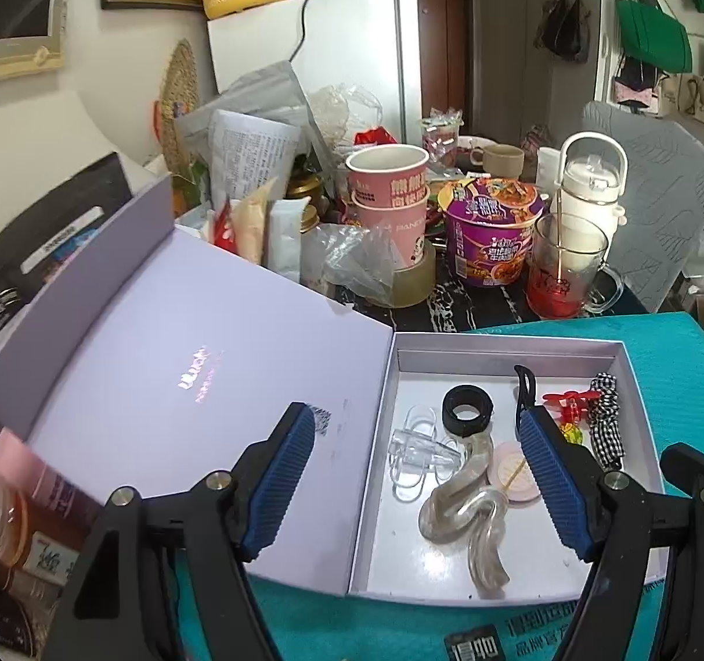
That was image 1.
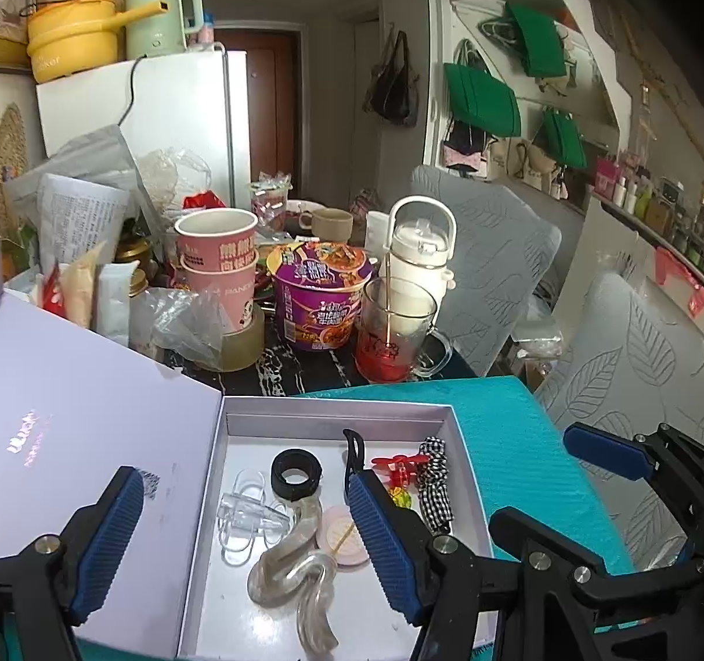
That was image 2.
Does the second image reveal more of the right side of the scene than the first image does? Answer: Yes.
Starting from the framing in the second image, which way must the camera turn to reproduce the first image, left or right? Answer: Left.
